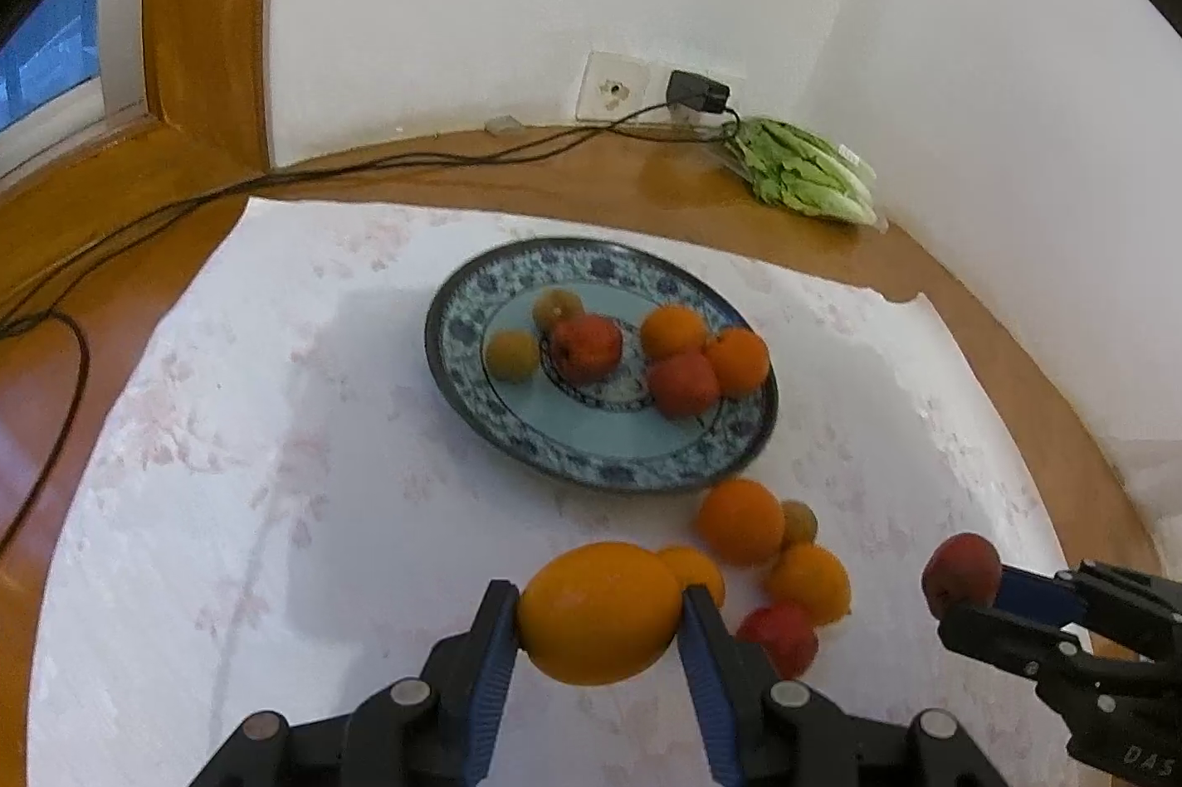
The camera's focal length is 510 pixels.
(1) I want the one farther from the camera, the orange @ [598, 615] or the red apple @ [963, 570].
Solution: The red apple is further.
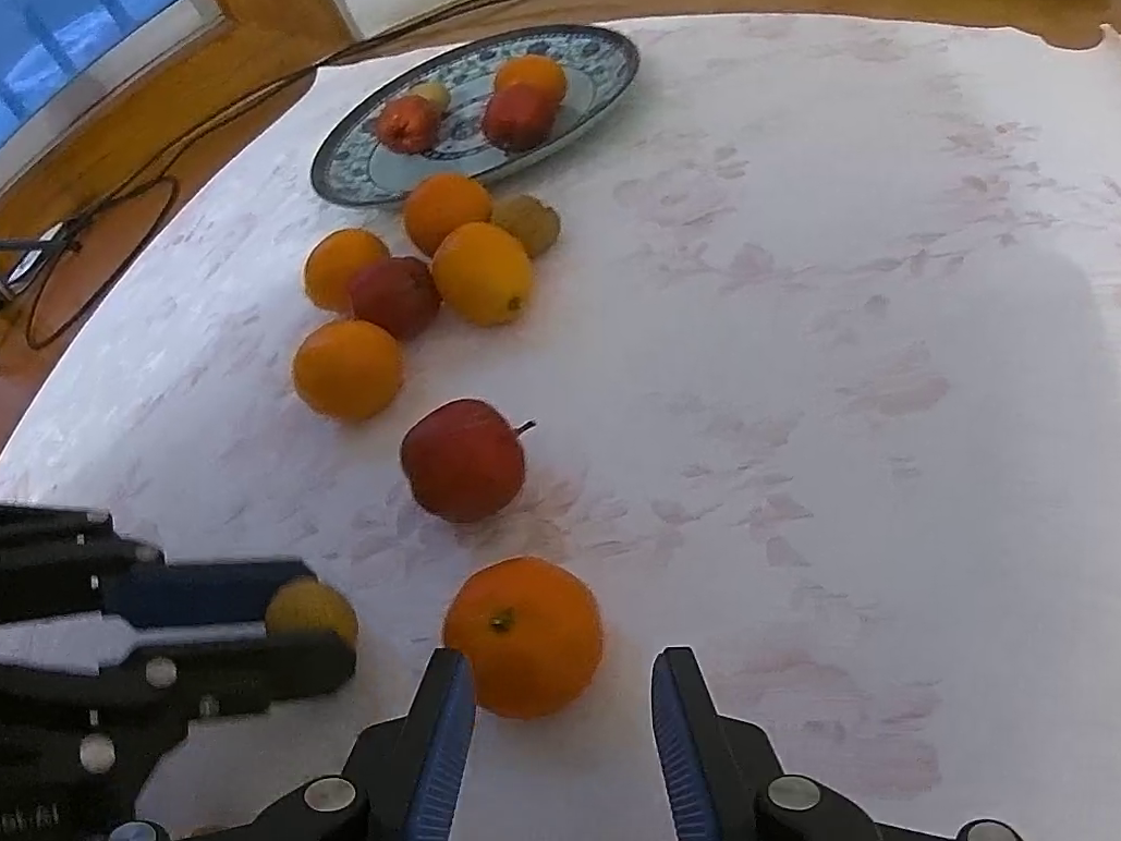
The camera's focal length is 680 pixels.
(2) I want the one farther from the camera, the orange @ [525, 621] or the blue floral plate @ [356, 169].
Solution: The blue floral plate is further.
